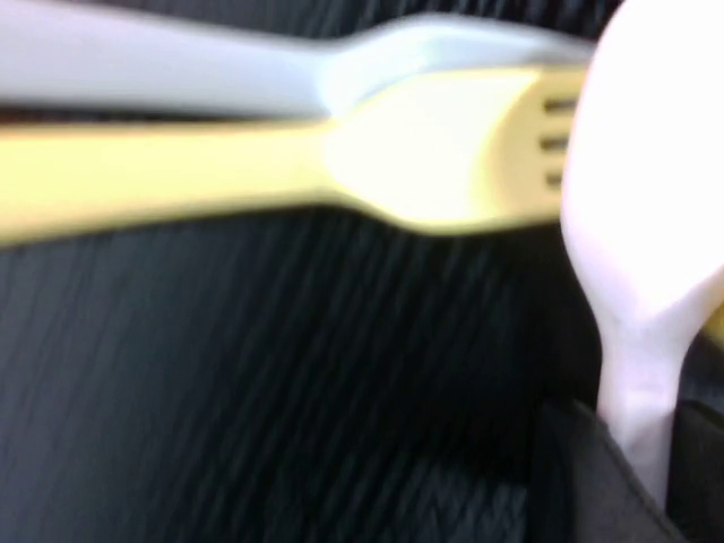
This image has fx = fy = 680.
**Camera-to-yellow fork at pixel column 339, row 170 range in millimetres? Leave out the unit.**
116

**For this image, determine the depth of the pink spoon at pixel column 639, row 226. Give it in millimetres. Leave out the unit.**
102

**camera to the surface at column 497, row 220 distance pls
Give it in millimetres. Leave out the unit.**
116

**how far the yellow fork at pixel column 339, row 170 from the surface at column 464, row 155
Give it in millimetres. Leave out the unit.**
21

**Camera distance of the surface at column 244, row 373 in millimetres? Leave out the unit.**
129

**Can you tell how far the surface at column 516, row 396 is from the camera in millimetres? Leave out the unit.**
128

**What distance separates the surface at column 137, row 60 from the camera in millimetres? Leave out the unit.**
118

